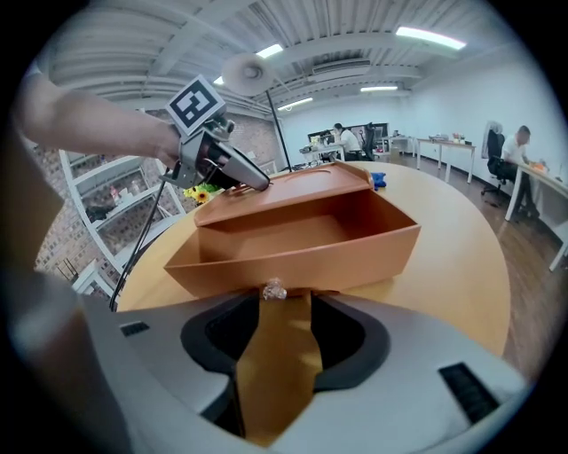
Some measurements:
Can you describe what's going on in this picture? An open, empty-looking orange-brown box sits on a round wooden table between two grippers, in a bright office where people work at desks in the background.
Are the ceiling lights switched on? Yes, they're lit.
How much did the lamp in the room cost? The photo can't tell.
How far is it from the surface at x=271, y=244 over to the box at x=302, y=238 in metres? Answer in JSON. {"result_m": 0.049}
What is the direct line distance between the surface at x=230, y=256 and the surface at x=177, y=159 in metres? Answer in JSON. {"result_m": 0.175}
